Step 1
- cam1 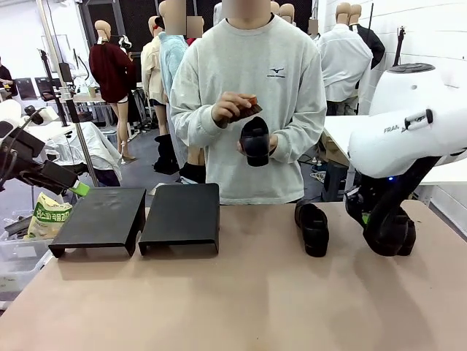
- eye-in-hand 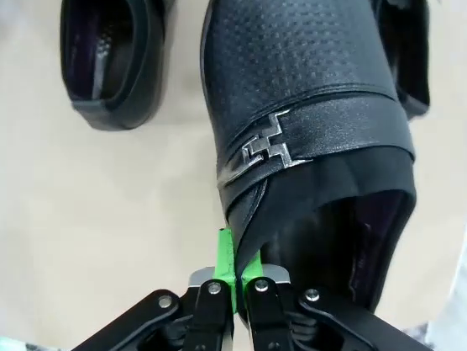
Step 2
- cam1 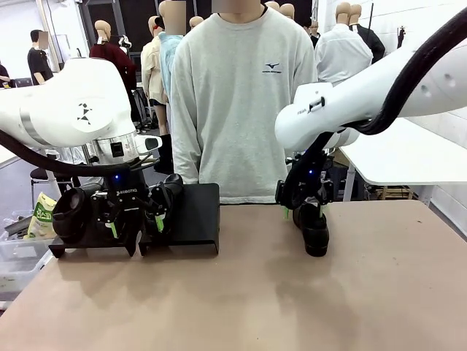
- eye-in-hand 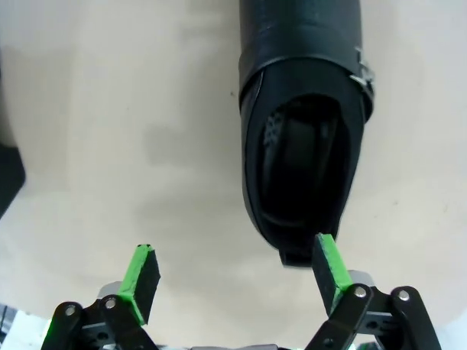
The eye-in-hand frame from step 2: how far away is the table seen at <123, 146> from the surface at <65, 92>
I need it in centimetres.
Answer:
7.7
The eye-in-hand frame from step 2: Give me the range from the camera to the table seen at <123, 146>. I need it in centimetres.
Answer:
23.6
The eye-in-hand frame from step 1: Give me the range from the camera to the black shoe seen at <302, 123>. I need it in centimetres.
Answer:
9.9
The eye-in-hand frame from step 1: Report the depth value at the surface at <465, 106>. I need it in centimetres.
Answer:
29.9
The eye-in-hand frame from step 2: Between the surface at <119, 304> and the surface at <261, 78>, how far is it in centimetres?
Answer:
11.5
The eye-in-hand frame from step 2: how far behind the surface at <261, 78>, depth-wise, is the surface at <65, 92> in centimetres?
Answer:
8.7
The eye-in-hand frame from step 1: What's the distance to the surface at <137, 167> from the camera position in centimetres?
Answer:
29.3
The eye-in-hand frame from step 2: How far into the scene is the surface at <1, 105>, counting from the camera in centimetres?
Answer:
21.6
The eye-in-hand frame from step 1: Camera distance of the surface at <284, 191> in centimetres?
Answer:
10.0
